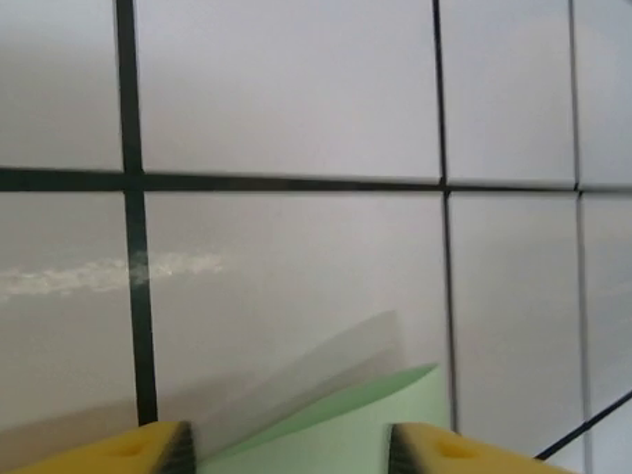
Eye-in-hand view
Compared with pixel (64, 351), pixel (426, 405) is farther from the lens by 6.9 cm.
Measured point to point, pixel (49, 226) and pixel (64, 351) are 2.1 cm apart.
The z-distance from the camera to pixel (49, 226) is 8.8 cm.
